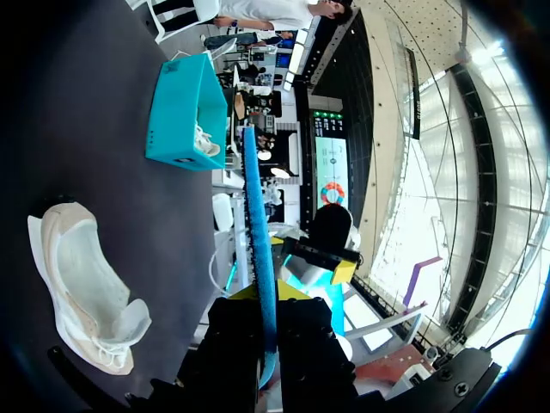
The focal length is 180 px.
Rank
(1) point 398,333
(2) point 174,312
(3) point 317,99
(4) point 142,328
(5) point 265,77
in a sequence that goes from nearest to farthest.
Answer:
(4) point 142,328
(2) point 174,312
(1) point 398,333
(5) point 265,77
(3) point 317,99

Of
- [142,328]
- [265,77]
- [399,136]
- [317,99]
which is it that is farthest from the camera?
[317,99]

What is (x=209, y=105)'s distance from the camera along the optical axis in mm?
659

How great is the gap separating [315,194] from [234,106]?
5.243m

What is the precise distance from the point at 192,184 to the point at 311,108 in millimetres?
7176

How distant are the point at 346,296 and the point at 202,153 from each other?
173.63 inches

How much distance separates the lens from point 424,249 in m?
3.367

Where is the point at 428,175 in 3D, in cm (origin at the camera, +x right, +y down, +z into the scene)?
(412.6, -92.6, 346.3)

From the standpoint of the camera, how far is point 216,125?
2.266 ft

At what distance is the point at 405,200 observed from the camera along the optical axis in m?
4.255

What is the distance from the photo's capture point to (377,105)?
4518mm

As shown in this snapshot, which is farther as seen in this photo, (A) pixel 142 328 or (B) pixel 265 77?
(B) pixel 265 77

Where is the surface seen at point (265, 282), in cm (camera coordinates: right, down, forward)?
(-0.3, 2.8, 6.8)

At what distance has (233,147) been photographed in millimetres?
2017

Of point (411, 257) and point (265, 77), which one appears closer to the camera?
point (411, 257)

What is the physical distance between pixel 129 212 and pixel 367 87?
7.069 metres

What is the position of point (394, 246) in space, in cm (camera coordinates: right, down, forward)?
(360.9, 106.0, 446.1)

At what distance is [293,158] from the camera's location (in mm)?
6776

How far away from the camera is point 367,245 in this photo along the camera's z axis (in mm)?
5554

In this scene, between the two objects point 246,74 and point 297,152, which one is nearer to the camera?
point 246,74

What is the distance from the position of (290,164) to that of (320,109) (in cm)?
266.8

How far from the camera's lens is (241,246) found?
7.490 ft

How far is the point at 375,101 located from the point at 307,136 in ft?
9.787
